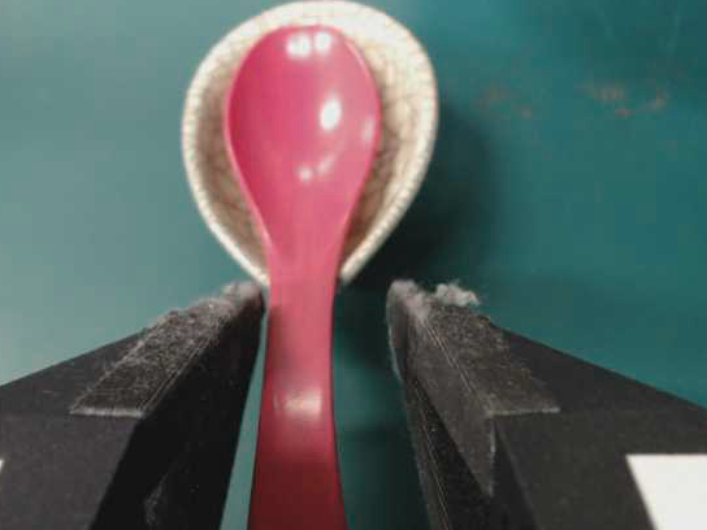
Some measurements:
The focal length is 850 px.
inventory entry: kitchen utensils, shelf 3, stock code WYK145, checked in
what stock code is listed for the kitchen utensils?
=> stock code WYK145
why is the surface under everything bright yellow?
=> it's teal, not yellow
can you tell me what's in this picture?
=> a glossy pinkish-red spoon lies over a cream, crackle-patterned dish on a teal surface, with two dark gripper fingers on either side of its handle.
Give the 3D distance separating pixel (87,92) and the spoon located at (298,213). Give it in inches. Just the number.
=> 3.8
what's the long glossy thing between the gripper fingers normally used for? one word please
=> eating
